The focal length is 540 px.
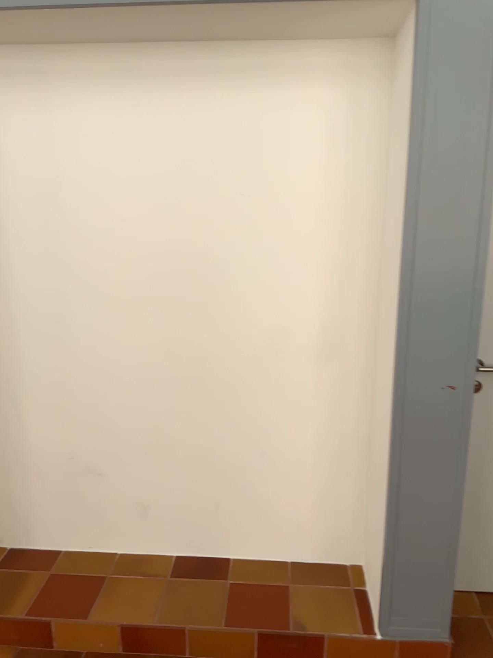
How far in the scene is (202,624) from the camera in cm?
196

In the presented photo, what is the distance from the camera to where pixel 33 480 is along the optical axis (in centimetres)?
233

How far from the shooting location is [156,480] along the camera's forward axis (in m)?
2.30

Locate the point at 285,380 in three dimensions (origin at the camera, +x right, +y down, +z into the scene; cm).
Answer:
(16, 23, 217)

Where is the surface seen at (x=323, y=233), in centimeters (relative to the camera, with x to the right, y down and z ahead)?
(29, -33, 204)

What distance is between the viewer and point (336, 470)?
224 centimetres

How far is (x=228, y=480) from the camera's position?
2.28m

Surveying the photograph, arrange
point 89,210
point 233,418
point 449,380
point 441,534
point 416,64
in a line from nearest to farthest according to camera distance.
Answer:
point 416,64
point 449,380
point 441,534
point 89,210
point 233,418

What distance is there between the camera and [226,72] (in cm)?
193

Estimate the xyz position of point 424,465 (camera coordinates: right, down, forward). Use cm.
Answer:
(59, 47, 179)

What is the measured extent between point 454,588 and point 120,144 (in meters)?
2.26

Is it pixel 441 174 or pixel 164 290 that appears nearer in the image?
pixel 441 174

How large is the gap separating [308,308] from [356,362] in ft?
0.94

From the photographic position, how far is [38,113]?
2.00 meters

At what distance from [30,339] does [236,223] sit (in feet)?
3.12

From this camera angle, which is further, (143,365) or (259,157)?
(143,365)

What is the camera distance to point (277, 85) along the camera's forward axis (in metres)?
1.93

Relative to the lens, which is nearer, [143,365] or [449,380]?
[449,380]

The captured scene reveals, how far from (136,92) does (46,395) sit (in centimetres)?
124

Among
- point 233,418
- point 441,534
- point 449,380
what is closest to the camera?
point 449,380

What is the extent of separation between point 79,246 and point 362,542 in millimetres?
1659

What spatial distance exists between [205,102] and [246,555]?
6.04 feet

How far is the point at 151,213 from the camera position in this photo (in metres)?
2.05
